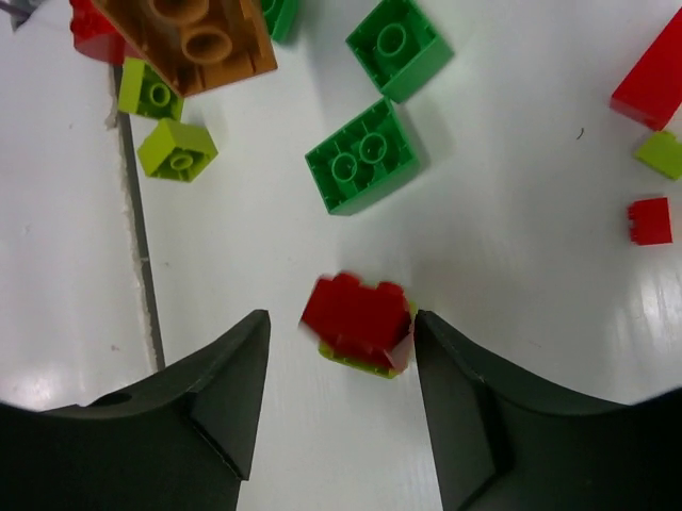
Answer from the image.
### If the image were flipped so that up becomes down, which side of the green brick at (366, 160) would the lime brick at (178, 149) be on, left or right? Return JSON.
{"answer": "left"}

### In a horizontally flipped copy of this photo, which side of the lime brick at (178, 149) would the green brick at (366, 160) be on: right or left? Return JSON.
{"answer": "left"}

